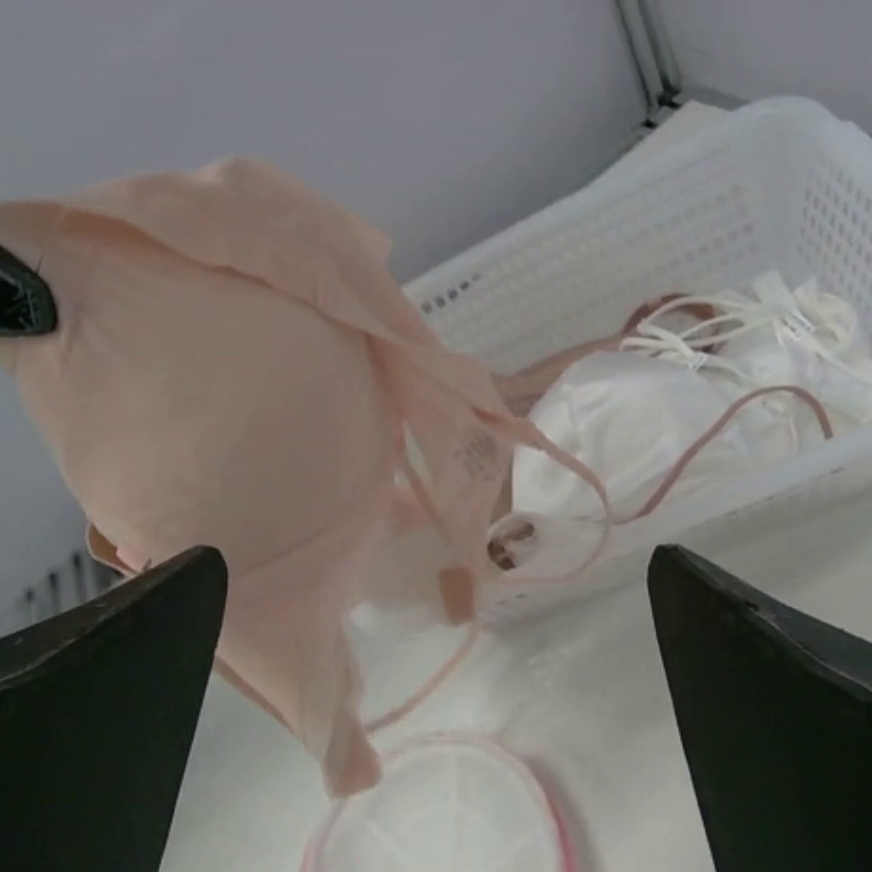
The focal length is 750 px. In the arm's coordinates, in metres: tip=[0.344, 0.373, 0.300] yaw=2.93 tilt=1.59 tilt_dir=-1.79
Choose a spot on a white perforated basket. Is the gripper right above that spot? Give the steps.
White perforated basket: pixel (785, 190)
Where the gripper would land: (720, 866)
Error right in the image ≈ 0.143 m
Error up in the image ≈ 0.360 m
Image right, in the arm's axes = (cos(yaw), sin(yaw)) = (cos(2.93), sin(2.93)) = (-0.978, 0.210)
Image up, in the arm's axes = (-sin(yaw), cos(yaw)) = (-0.210, -0.978)
Move = error right × image right + error up × image up = 0.143 × (-0.978, 0.210) + 0.360 × (-0.210, -0.978) = (-0.215, -0.322) m
Target = tip + move = (0.344, 0.373) + (-0.215, -0.322) = (0.129, 0.051) m
Distance to move = √((-0.215)² + (-0.322)²) = 0.387 m
Lined up (within 0.02 m)? 0.387 ≥ 0.02, so no
